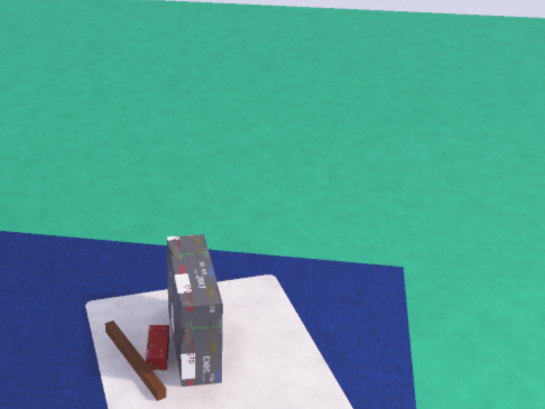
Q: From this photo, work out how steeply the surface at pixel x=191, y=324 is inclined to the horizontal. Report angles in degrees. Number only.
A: 90
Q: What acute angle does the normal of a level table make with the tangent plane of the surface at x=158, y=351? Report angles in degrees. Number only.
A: 89
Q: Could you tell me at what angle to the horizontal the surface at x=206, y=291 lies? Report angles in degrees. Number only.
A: 0
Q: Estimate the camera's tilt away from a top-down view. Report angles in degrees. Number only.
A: 61
